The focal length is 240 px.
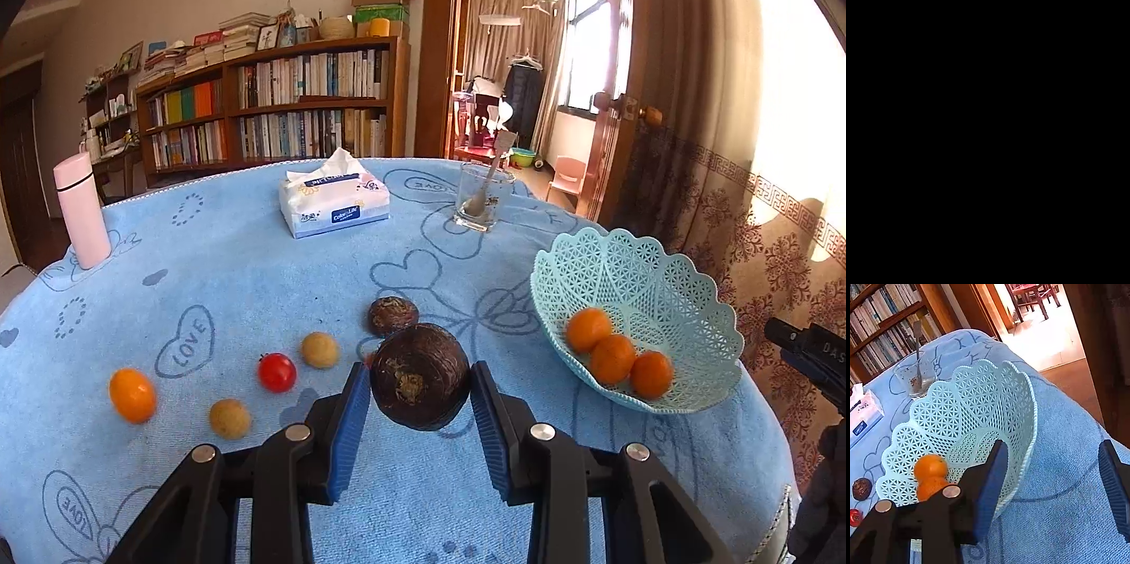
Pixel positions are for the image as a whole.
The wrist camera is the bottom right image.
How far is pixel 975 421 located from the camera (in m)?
0.30

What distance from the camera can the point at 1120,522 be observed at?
0.07 m

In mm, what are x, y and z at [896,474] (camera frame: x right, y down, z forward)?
(-119, 65, 281)

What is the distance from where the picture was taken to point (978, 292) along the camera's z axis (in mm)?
1309

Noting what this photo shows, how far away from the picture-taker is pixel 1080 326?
25.13 inches

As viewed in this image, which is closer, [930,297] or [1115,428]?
[1115,428]

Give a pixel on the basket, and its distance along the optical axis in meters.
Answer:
[976,404], 0.298 meters

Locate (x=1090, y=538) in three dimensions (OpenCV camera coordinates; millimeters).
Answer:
(64, 84, 145)

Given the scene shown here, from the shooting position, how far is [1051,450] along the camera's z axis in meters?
0.20

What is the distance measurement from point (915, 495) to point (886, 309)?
1.36 m

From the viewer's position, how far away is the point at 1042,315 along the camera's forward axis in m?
2.58

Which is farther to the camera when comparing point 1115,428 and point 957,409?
point 1115,428

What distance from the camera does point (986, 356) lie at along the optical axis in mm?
404

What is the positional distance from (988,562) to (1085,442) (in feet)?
0.45

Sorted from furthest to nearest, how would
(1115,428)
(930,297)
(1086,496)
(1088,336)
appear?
(930,297), (1115,428), (1088,336), (1086,496)

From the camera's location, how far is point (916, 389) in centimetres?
43.0

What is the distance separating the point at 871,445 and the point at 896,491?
0.20 m

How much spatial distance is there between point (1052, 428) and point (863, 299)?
152.6 centimetres
